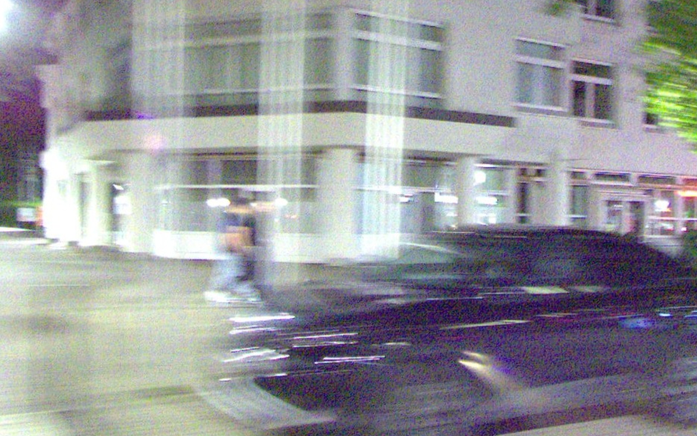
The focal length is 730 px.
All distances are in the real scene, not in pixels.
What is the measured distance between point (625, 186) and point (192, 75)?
56.2 ft

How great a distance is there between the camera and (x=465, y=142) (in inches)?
897

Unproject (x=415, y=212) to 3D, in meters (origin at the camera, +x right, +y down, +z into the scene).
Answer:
(2.34, -0.17, 26.03)

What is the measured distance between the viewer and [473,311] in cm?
478

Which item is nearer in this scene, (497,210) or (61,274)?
(61,274)

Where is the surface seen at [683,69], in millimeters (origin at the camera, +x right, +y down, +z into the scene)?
(4630, -1966, 10445)

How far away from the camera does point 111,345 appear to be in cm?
865

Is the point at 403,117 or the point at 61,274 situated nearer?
the point at 61,274

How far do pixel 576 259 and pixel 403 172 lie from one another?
19.3 metres

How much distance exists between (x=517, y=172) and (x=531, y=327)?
22441mm

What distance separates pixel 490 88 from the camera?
2420cm

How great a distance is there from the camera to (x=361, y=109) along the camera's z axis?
2016 cm

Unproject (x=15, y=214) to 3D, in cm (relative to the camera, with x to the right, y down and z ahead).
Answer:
(-2201, -24, 4751)

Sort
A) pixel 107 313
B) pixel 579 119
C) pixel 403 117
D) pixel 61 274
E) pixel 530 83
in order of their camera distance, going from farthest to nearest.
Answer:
pixel 579 119
pixel 530 83
pixel 403 117
pixel 61 274
pixel 107 313

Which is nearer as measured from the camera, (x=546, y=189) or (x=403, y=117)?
(x=403, y=117)

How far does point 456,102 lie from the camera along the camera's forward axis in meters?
23.5

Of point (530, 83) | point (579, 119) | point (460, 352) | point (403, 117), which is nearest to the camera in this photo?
point (460, 352)

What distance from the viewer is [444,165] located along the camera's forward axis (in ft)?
83.3

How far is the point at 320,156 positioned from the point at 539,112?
793cm

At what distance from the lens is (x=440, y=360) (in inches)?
191

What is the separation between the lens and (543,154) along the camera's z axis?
26139 millimetres

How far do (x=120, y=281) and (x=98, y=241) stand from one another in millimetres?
14632

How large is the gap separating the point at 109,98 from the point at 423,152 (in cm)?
1025
